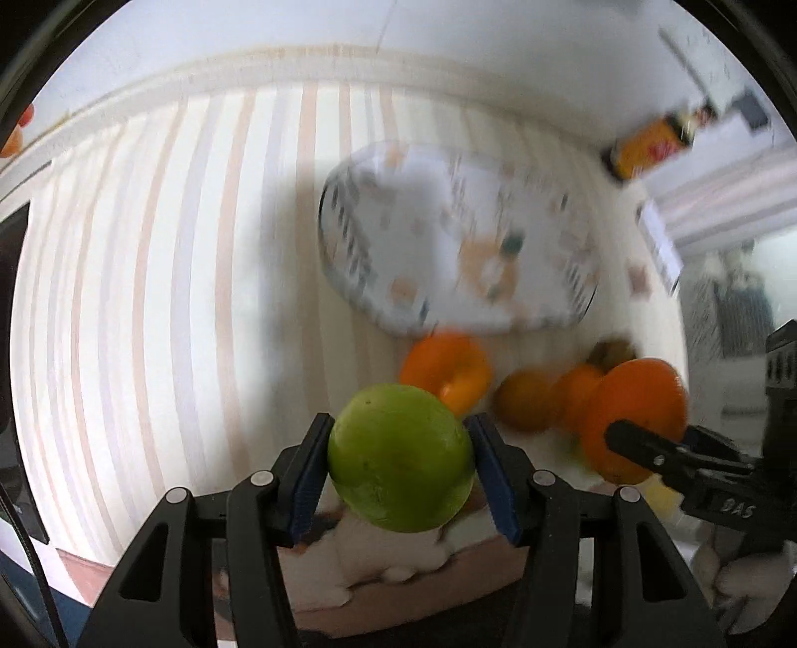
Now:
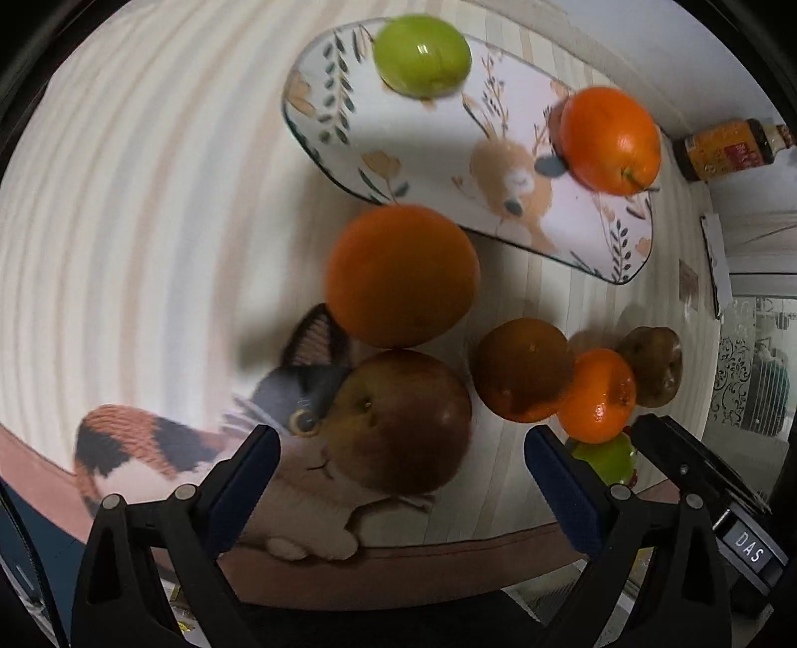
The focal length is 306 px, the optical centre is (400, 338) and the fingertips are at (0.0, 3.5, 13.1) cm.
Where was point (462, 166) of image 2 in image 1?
[454, 274]
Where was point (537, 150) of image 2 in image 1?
[499, 236]
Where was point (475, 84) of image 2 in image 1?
[444, 197]
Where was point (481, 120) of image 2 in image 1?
[456, 232]
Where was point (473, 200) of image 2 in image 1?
[468, 298]
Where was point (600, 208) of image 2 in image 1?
[553, 264]
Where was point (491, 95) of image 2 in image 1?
[458, 200]
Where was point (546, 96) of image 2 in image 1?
[498, 182]
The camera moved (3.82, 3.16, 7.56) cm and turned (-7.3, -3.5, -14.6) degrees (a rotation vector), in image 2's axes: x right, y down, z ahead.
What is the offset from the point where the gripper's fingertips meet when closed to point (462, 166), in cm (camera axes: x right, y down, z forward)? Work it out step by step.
Match in image 1: (454, 274)
Lens distortion: too large to triangulate
Depth by eye: about 15.4 cm
Right of the camera: about 3.5 cm
Down from the camera: about -9.9 cm
Offset = (right, down, depth) - fingertips = (3.5, -9.9, 15.4) - (0.0, 3.5, 13.1) = (3.5, -13.4, 2.3) cm
If I closed now, would that point be between the fingertips? no
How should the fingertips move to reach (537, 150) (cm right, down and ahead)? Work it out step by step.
Match in image 1: (499, 236)
Lens distortion: too large to triangulate
Depth by eye: about 16.7 cm
Right of the camera: about 9.5 cm
Down from the camera: about -13.0 cm
Offset = (right, down, depth) - fingertips = (9.5, -13.0, 16.7) - (0.0, 3.5, 13.1) = (9.5, -16.5, 3.6) cm
If I closed now, would that point be between the fingertips? no
